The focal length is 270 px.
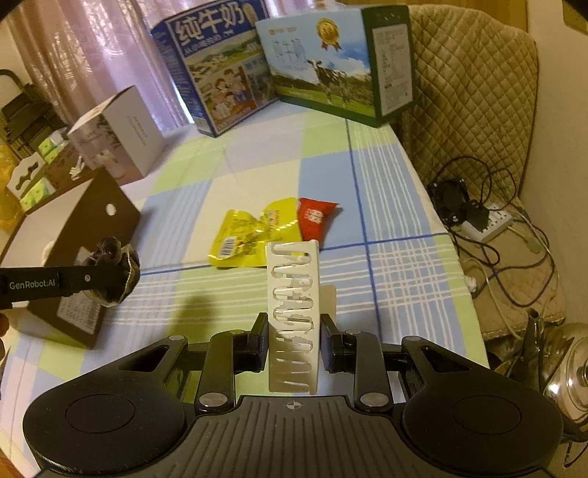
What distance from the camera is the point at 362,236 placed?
28.6cm

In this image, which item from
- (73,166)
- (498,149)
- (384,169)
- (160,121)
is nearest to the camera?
(384,169)

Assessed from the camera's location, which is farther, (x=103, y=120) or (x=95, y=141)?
(x=95, y=141)

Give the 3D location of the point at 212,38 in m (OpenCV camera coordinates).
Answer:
(-0.152, -0.407, 0.382)

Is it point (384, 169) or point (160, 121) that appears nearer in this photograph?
point (384, 169)

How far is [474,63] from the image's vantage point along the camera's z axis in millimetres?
395

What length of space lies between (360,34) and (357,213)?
0.257 m

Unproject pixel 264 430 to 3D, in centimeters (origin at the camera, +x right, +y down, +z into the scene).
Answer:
(-0.6, 3.6, 4.8)

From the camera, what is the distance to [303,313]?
126mm

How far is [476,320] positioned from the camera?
201mm

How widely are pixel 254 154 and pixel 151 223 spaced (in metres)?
0.205

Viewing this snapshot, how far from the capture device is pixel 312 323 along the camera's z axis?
0.125 meters

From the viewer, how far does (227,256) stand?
0.305 meters

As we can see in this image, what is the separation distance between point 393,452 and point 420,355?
1.63 inches

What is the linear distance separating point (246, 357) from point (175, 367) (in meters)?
0.029

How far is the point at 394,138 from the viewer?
375mm

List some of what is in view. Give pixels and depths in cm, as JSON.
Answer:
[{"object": "yellow snack packet", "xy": [254, 235], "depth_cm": 30.4}, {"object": "white slotted plastic rack", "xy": [294, 313], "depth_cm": 12.7}]

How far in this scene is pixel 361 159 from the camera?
36.3cm
